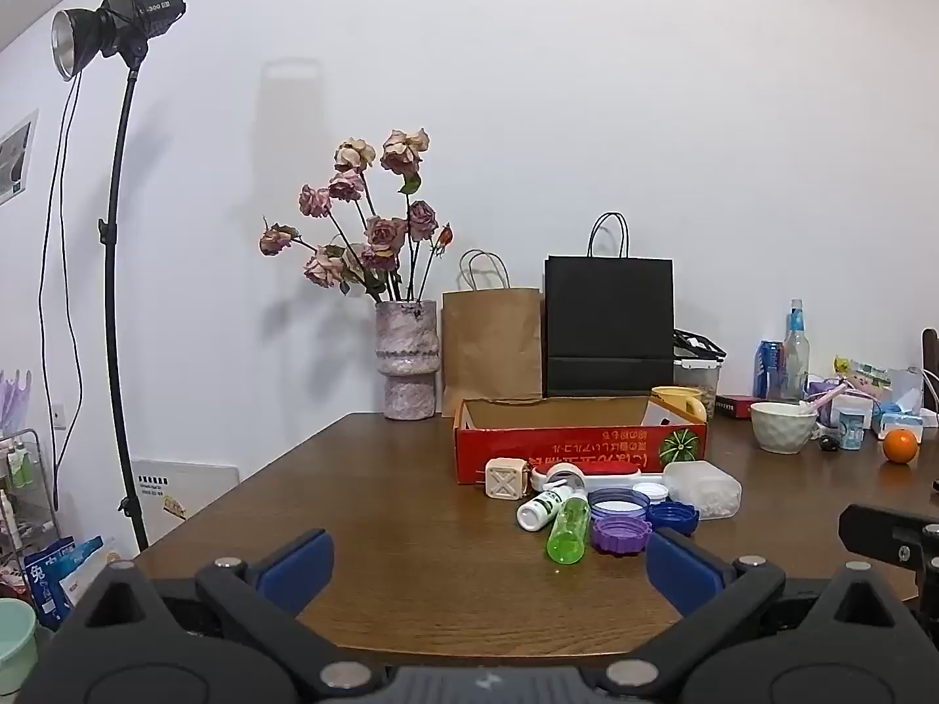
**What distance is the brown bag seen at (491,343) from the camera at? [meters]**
about 0.980 meters

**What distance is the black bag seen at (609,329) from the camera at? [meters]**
about 0.915 meters

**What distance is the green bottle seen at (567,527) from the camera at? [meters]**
about 0.408 meters

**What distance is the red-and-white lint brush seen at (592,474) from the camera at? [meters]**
about 0.550 meters

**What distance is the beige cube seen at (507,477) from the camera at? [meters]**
about 0.541 meters

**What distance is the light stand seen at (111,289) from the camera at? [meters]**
about 0.732 meters

